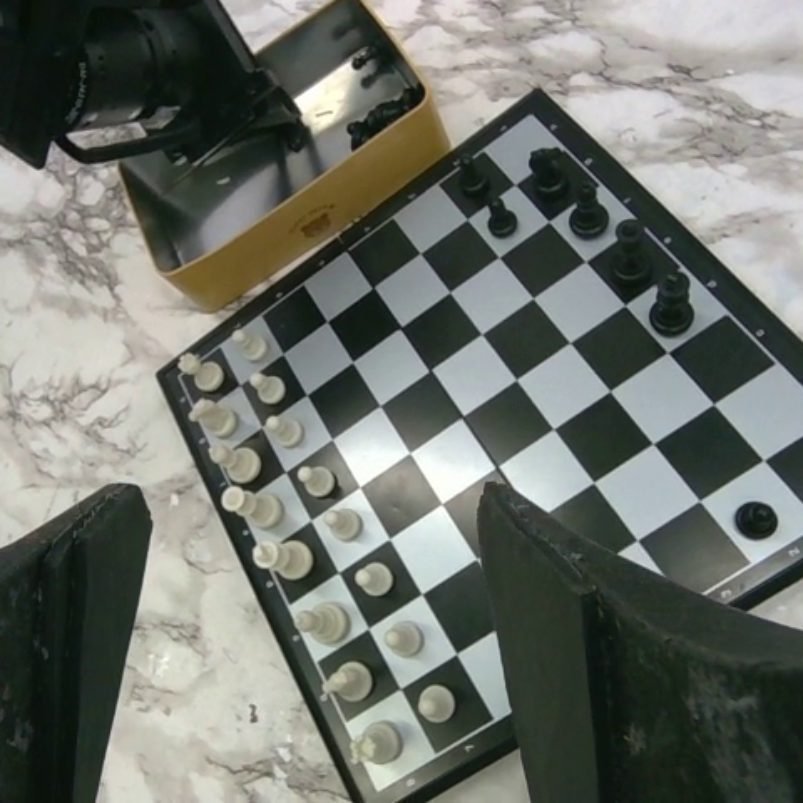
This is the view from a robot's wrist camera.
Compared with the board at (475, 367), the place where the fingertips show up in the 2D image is lower.
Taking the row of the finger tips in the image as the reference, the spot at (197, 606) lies below it.
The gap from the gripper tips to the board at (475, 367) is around 9 inches.
